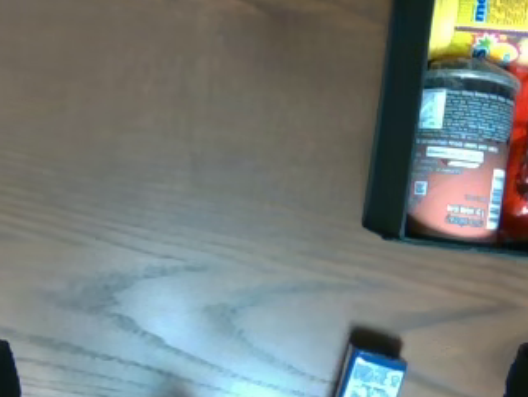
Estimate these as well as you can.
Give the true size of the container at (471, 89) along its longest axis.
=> Approximately 4.2 inches.
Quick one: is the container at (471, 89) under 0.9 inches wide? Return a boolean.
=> false
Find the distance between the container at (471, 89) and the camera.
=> The camera is 12.2 inches from the container at (471, 89).
